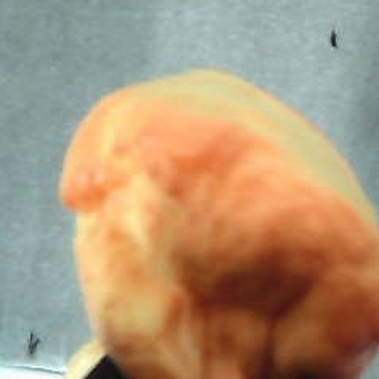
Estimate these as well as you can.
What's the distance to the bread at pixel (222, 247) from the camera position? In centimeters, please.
8.7 cm
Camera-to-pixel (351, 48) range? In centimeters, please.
24.0 cm
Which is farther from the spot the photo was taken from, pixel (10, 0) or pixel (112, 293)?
pixel (10, 0)
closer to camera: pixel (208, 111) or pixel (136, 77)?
pixel (208, 111)
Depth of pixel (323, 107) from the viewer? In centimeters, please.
24.4 cm
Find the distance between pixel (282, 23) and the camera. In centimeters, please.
24.6 cm
